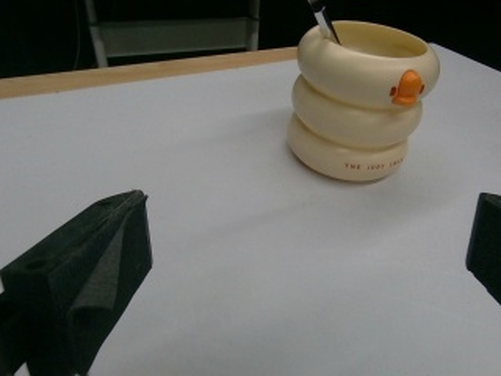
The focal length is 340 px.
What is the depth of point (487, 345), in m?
0.181
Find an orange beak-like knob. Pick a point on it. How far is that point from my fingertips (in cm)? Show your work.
Where the fingertips would meet: at (304, 210), depth ≈ 11.4 cm
Orange beak-like knob: at (407, 88), depth ≈ 21.3 cm
Ahead = object depth − fingertip depth = 21.3 − 11.4 = 9.9 cm
Right of the fingertips ≈ 7.3 cm
Down from the fingertips ≈ -7.0 cm
Distance = √(ahead² + right² + down²) = √(9.9² + 7.3² + (-7.0)²) = 14.2 cm
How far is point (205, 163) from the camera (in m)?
0.274
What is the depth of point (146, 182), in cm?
24.8
